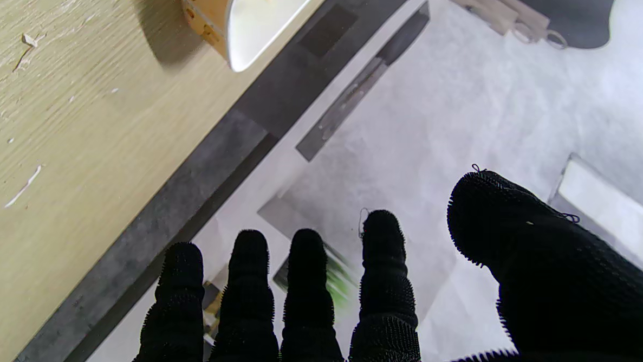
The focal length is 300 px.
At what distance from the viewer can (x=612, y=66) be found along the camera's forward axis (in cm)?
62.0

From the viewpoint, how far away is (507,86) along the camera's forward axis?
0.581m

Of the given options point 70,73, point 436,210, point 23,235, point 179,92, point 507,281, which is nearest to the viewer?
point 507,281

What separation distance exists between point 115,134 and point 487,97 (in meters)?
0.599

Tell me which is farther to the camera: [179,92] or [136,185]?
[136,185]

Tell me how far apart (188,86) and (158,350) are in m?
0.300

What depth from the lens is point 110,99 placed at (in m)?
0.230

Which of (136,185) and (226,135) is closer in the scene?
(136,185)

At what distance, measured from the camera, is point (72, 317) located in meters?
0.386

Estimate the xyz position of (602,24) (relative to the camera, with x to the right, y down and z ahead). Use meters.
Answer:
(0.614, -0.343, 0.652)

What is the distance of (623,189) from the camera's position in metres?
0.539

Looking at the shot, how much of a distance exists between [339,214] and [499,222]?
1.389ft

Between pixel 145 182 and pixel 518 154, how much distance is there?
61.2 cm

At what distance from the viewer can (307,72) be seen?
20.85 inches

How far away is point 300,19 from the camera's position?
52.9cm

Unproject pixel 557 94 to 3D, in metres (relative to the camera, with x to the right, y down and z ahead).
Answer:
(0.464, -0.171, 0.587)

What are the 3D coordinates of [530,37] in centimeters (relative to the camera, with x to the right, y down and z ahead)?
(43.4, -29.8, 62.1)

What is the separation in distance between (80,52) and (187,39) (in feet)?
0.338

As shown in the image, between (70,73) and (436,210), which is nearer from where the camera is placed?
(70,73)

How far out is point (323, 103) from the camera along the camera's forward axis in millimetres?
523

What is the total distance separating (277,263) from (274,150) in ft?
0.601

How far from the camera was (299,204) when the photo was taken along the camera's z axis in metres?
0.482

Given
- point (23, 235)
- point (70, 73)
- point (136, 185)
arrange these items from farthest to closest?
point (136, 185) > point (23, 235) > point (70, 73)
